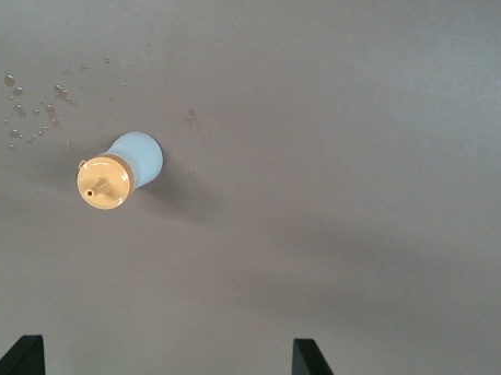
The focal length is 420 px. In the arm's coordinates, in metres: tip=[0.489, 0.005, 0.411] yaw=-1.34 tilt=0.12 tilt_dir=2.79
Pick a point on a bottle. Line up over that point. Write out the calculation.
Bottle: pixel (118, 172)
Spot straight below the gripper: (209, 170)
Gap right in the picture ≈ -0.081 m
Gap up in the picture ≈ 0.025 m
Picture right, in the arm's axes = (cos(yaw), sin(yaw)) = (cos(-1.34), sin(-1.34)) = (0.229, -0.973)
Picture up, in the arm's axes = (-sin(yaw), cos(yaw)) = (0.973, 0.229)
Move = gap right × picture right + gap up × picture up = -0.081 × (0.229, -0.973) + 0.025 × (0.973, 0.229) = (0.006, 0.085) m
Target = tip + move = (0.489, 0.005) + (0.006, 0.085) = (0.495, 0.090) m
Length of the move = √(0.006² + 0.085²) = 0.085 m
Lined up before the move (within 0.02 m)? 0.085 ≥ 0.02, so no
